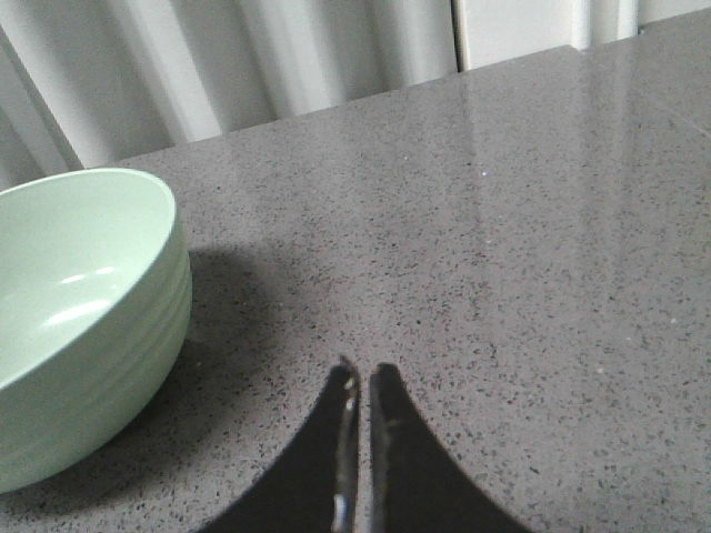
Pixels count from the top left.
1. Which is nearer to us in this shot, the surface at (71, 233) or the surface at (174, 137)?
the surface at (71, 233)
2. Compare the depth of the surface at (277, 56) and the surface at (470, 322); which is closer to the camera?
the surface at (470, 322)
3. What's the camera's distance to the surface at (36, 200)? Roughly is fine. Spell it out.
thirty-four centimetres
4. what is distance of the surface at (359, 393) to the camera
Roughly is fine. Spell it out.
ten centimetres
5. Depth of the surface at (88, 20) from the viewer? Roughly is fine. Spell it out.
fifty-three centimetres
